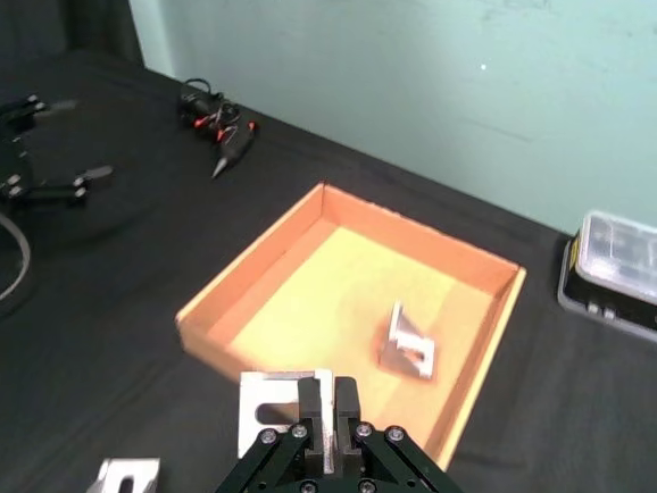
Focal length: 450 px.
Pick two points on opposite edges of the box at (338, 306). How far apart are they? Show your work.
Real size: about 20.1 cm
Edges: (233, 262), (486, 369)
Size in the image = sqrt((486 - 233)^2 + (369 - 262)^2) = 275 px
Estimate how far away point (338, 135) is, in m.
0.925
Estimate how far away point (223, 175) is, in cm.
51.5
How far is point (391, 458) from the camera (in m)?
0.122
